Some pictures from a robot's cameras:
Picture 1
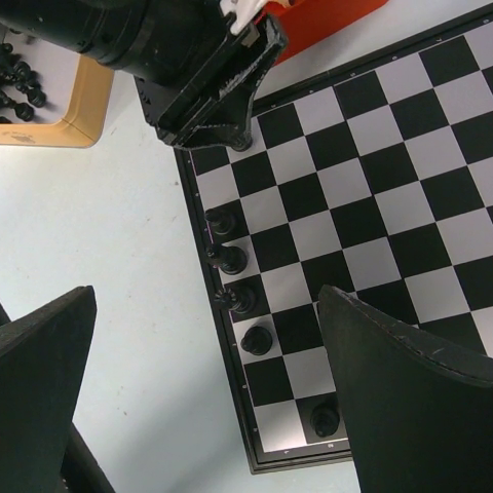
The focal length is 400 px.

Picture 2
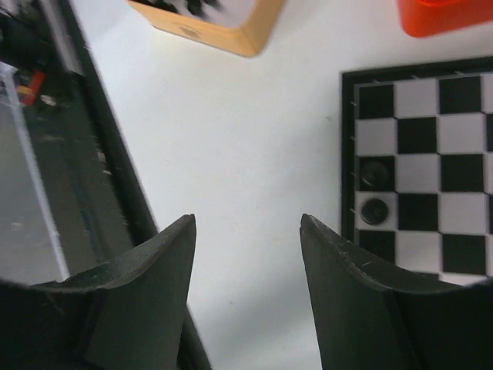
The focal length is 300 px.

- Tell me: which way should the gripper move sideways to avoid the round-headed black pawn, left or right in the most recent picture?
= left
